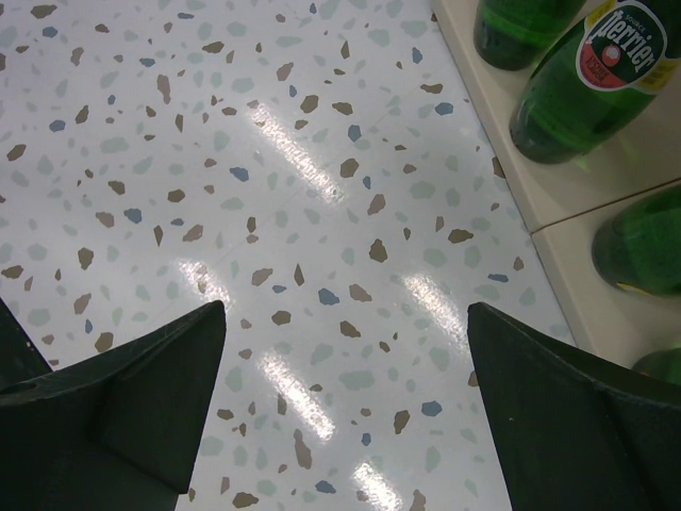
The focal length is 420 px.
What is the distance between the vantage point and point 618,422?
0.214 ft

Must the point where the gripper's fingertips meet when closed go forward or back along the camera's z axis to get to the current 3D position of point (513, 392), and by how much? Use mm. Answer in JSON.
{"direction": "back", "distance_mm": 42}

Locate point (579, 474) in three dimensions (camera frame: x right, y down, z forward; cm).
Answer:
(4.3, 3.9, 7.7)

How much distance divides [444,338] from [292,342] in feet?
0.408

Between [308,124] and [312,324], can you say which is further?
[308,124]

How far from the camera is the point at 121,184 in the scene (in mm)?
378

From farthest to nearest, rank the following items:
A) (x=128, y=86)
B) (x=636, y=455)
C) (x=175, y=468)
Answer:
(x=128, y=86)
(x=175, y=468)
(x=636, y=455)

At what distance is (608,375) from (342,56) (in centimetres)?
37.0

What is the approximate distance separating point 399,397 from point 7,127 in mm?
440

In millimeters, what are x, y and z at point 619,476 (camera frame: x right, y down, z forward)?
(43, 34, 66)

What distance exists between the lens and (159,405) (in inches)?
3.90

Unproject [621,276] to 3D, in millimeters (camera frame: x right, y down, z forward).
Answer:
(187, 10, 284)

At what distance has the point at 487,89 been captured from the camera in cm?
33.7

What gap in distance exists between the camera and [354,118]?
0.371 metres

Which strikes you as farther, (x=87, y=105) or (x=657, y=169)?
(x=87, y=105)

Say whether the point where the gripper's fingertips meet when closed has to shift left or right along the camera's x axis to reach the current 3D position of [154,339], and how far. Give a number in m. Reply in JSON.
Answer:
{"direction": "left", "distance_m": 0.048}

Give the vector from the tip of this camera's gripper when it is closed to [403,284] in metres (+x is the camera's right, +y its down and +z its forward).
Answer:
(0.047, 0.001, 0.197)

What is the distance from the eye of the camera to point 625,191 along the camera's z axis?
0.319m

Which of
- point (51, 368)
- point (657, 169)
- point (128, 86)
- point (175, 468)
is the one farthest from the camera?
point (128, 86)

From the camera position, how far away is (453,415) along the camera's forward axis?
32.9 centimetres

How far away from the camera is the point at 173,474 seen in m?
0.107

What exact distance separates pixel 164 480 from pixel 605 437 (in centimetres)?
9.7

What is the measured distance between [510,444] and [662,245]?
0.657 ft

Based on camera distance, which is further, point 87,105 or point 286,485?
point 87,105

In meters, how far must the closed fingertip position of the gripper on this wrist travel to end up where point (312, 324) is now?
0.203

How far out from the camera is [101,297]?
1.193 feet
